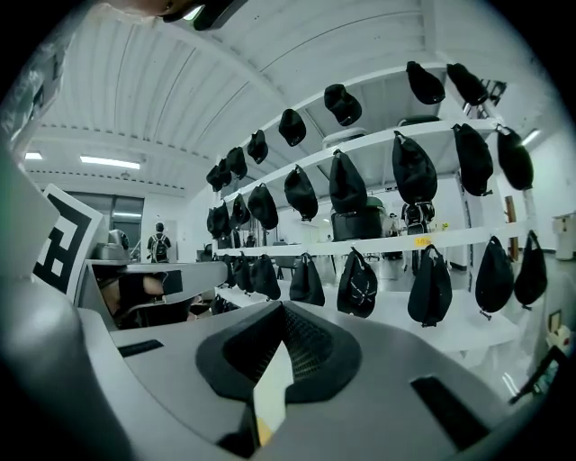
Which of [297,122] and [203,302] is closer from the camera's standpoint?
[297,122]

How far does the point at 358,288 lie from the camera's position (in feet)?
1.34

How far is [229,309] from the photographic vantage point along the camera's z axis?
0.90m

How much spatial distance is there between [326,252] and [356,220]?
27.4 centimetres

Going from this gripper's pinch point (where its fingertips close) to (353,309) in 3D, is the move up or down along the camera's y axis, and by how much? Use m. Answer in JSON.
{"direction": "down", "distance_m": 0.223}

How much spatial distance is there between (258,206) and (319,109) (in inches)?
26.97

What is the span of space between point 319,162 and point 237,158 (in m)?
0.60

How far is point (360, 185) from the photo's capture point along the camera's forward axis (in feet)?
1.38

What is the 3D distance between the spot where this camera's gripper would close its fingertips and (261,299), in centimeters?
90.6

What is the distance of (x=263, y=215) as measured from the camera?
70.3cm

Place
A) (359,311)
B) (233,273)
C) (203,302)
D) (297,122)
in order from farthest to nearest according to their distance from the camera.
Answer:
(203,302) → (233,273) → (297,122) → (359,311)

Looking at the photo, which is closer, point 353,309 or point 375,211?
point 353,309

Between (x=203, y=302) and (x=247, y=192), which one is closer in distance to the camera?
(x=247, y=192)

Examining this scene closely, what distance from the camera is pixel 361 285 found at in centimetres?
40.8

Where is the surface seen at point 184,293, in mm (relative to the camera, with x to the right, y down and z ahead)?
(-85, 50, 92)

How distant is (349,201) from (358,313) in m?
0.41

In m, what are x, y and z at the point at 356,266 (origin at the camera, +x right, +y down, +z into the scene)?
(0.247, 0.113, 0.435)

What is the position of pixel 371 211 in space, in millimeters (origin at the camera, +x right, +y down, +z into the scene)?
(435, -119, 621)

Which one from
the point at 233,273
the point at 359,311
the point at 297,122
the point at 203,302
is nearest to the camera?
the point at 359,311

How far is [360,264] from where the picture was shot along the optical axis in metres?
0.43

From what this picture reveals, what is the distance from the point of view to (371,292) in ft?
1.28

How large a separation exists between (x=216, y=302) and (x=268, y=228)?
2.658ft

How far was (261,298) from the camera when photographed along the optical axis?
906mm

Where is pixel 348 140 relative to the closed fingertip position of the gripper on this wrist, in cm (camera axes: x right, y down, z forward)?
(36.0, -58.4, 52.6)

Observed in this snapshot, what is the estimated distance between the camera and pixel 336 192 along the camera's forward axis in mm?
472

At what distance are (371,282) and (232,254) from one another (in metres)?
0.84

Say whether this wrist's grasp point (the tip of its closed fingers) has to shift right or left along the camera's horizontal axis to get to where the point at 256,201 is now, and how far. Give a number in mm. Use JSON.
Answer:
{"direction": "left", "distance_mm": 142}
